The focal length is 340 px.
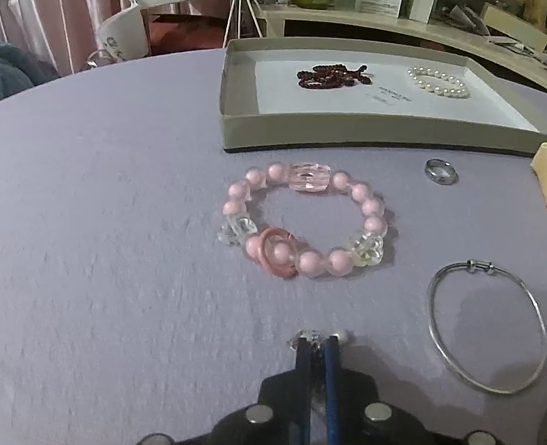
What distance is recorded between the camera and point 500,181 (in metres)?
0.206

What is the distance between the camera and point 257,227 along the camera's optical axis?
0.174 metres

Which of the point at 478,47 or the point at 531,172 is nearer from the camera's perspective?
the point at 531,172

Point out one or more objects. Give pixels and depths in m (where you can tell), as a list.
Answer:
- purple cloth [73,292]: 0.148 m
- small earring [316,341]
- pink bracelet [305,223]
- tray [373,131]: 0.214 m
- pearl bracelet [438,82]
- silver bangle [487,327]

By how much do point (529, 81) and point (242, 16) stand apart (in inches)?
26.13

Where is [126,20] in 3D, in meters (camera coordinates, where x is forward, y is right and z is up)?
(0.507, -0.288, 0.386)

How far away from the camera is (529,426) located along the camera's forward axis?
0.303 ft

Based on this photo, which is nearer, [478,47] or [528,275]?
[528,275]

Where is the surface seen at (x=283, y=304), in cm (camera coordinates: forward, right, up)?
(14.2, 0.4, -3.5)

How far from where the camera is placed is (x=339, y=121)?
0.682 feet

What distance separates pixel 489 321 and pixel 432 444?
4.01 inches

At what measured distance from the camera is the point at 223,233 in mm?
170

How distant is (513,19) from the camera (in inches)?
26.23

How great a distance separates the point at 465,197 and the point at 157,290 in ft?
0.623

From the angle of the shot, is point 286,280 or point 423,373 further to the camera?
point 286,280

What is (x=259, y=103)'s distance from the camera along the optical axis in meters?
0.270

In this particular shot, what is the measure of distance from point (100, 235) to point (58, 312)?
0.051 meters

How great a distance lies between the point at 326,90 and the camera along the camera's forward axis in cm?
28.9
